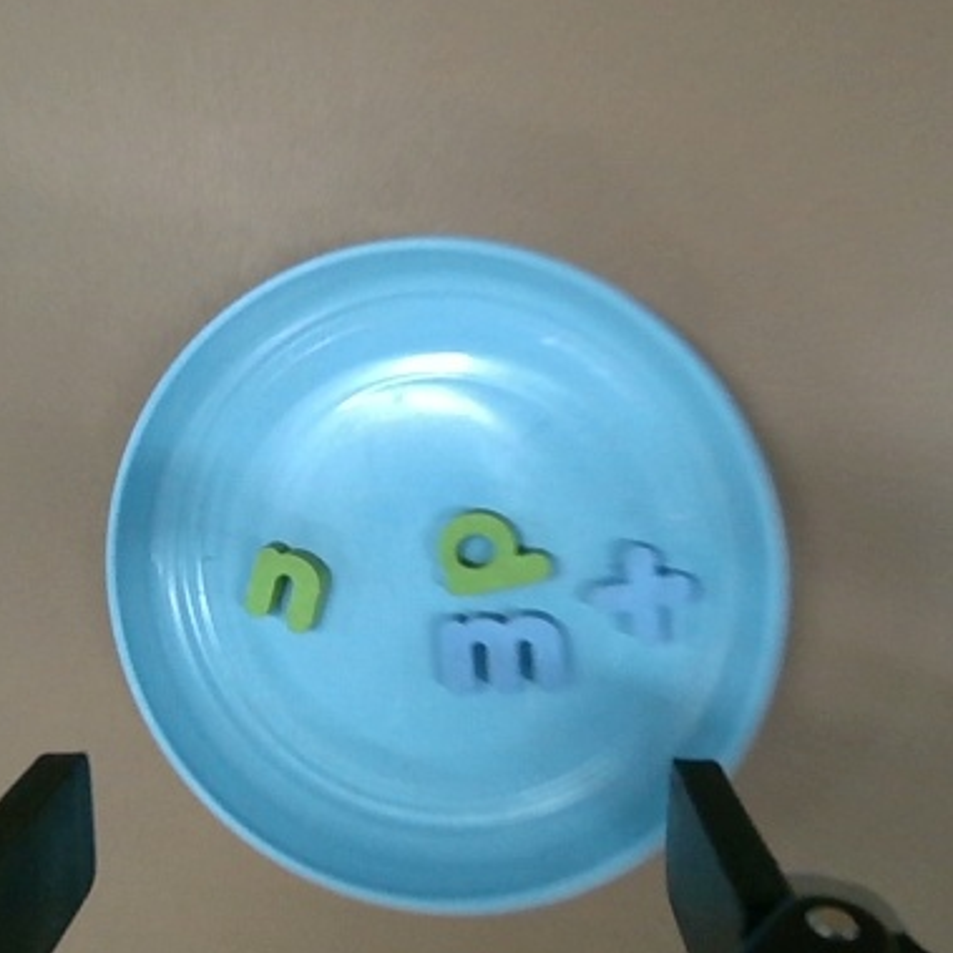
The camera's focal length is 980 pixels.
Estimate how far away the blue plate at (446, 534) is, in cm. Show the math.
Real span ≈ 19.7 cm
Opposite edges: (211, 807), (679, 340)
Span in pixels = √((679 − 211)² + (807 − 340)²) = 661 px
Depth = focal length × real span ÷ span in pixels = 980 × 19.7 ÷ 661 = 29.2 cm
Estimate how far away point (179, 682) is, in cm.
30.6
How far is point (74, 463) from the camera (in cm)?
32.3
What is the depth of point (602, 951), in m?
0.31
